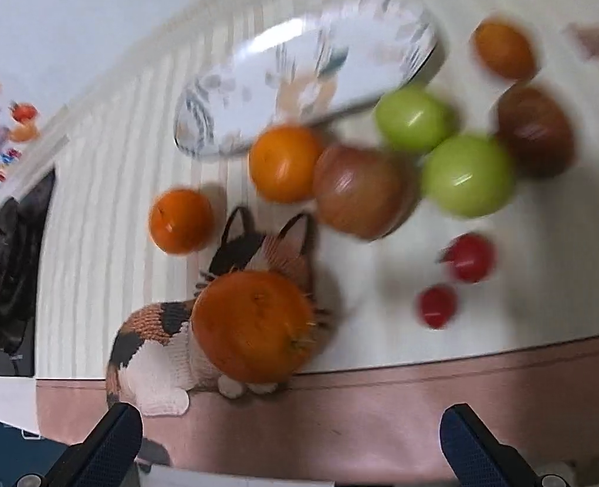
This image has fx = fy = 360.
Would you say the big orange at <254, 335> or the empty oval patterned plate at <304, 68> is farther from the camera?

the empty oval patterned plate

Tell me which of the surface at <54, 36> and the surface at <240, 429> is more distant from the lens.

the surface at <54, 36>

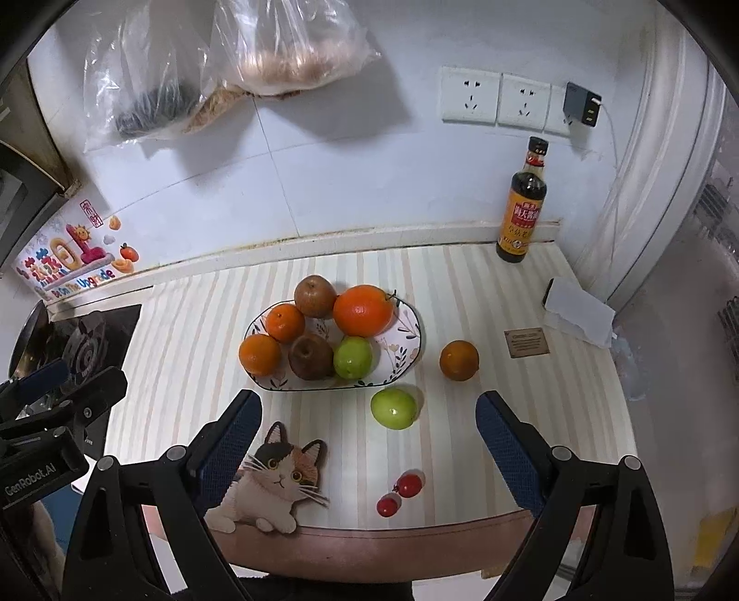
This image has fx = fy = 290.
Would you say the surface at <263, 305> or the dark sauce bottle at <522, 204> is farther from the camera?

the surface at <263, 305>

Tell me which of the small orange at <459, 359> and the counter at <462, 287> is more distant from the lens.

the counter

